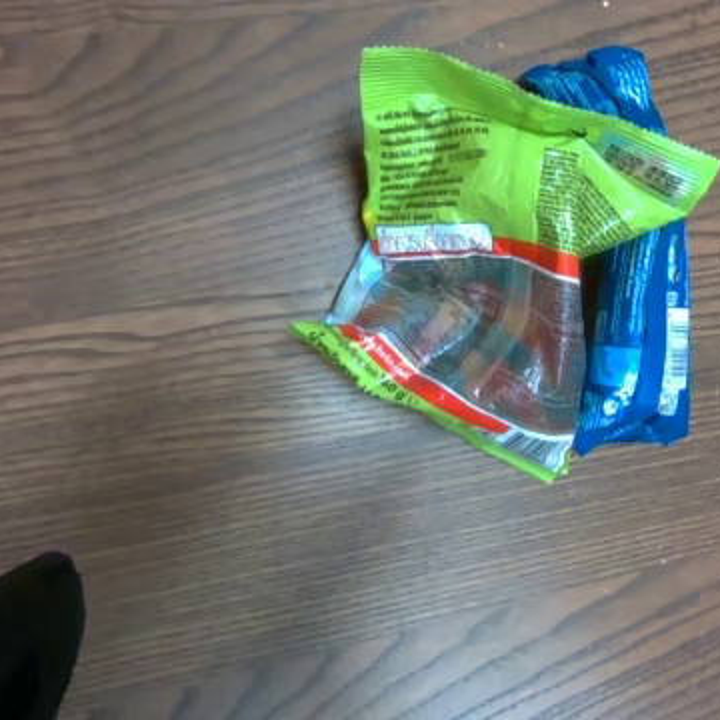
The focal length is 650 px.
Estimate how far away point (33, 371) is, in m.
0.268
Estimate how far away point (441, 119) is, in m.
0.245
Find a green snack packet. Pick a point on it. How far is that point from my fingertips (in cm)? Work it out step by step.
Where the fingertips would meet: pixel (408, 592), depth ≈ 9.5 cm
Green snack packet: pixel (521, 181), depth ≈ 24.6 cm
Forward = object depth - fingertip depth = 24.6 - 9.5 = 15.1 cm
Right of the fingertips ≈ 4.1 cm
Down from the fingertips ≈ -10.3 cm
Total distance = √(forward² + right² + down²) = √(15.1² + 4.1² + (-10.3)²) = 18.7 cm
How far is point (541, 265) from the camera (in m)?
0.252
